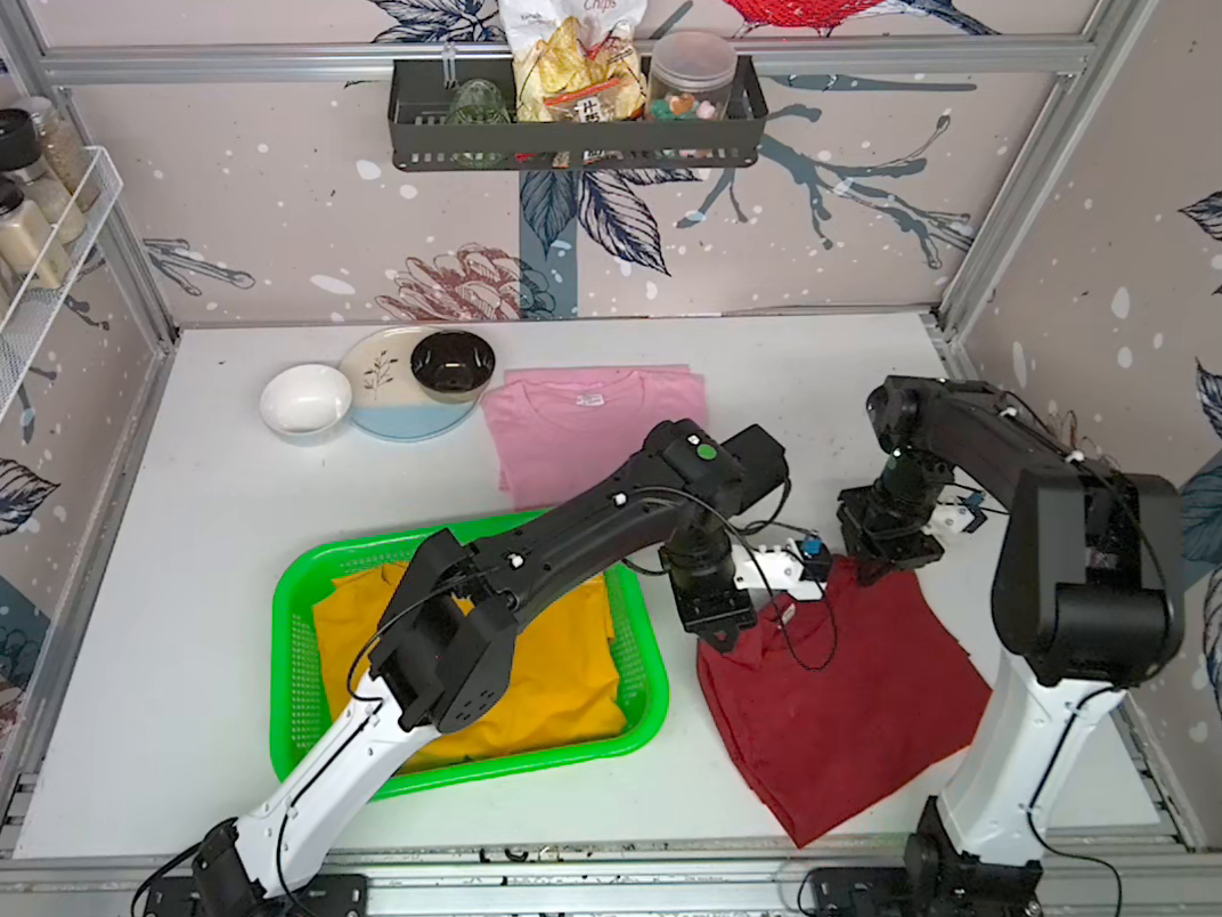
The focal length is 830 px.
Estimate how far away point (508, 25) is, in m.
0.836
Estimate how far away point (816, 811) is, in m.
0.788
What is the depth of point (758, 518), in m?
0.766
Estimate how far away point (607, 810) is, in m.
0.814
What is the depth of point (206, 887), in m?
0.655
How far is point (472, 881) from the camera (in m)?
0.780
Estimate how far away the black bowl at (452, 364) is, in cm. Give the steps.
Physical size: about 11.8 cm
Edge pixels: (408, 364), (497, 364)
Size in the image = 497 - 408 = 89 px
Depth = focal length * physical size / size in the image = 830 * 11.8 / 89 = 110.0 cm
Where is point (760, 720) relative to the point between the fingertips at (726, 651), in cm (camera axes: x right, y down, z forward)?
3.7, 7.3, 1.0
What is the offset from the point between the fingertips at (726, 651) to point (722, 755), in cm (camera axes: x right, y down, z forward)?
-0.3, 10.8, 0.8
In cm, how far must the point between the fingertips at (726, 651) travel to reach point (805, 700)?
11.5
